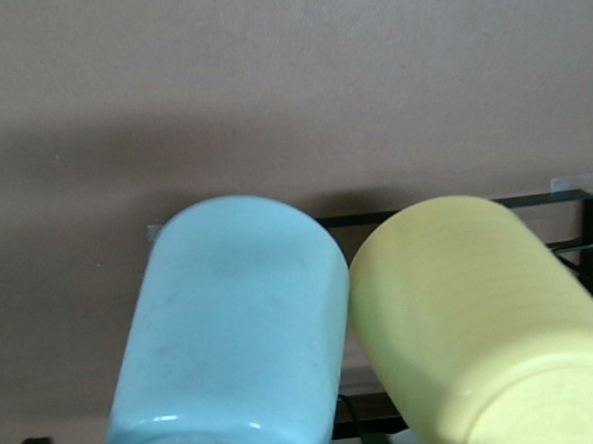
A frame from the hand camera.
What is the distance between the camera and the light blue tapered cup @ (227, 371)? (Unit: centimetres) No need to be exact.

About 13 centimetres.

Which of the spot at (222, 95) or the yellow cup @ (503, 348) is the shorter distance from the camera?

The yellow cup @ (503, 348).

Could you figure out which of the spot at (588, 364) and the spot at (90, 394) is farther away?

The spot at (90, 394).

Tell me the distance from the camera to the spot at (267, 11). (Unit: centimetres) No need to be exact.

About 25 centimetres.

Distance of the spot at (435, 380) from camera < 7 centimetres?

No.

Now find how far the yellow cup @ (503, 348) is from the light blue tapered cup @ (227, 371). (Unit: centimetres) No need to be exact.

About 7 centimetres.

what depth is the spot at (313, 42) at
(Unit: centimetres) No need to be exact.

About 26 centimetres.

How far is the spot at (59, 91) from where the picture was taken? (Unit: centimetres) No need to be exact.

About 25 centimetres.

